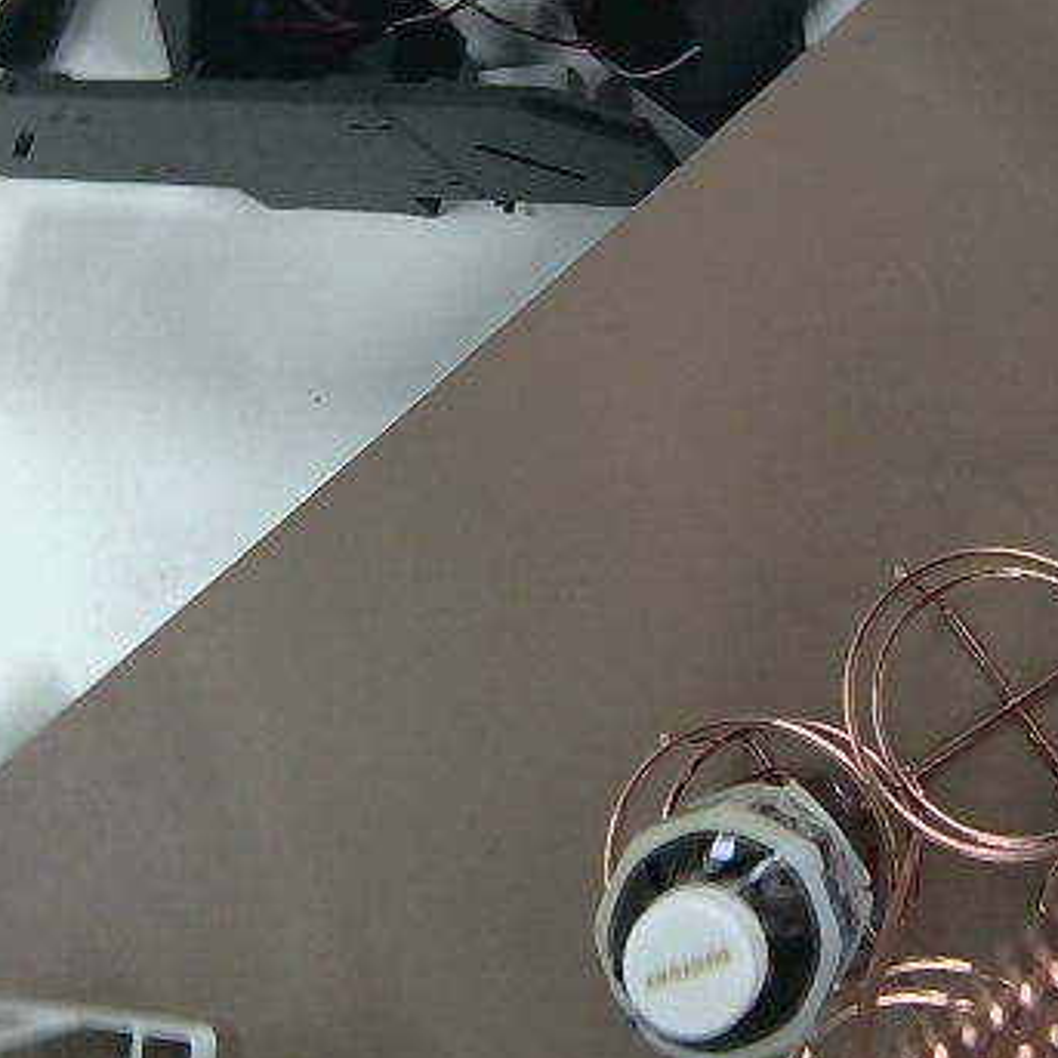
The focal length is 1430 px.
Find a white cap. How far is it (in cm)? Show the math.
Location: (695, 951)
Endpoints: (624, 963), (766, 963)
Size in the image = 766 - 624 = 142 px
Physical size: about 3.1 cm
Distance = focal length * physical size / size in the image = 1430 * 3.1 / 142 = 31.2 cm
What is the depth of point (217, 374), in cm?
73.7
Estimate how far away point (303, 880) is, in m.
0.570
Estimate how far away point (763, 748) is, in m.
0.529
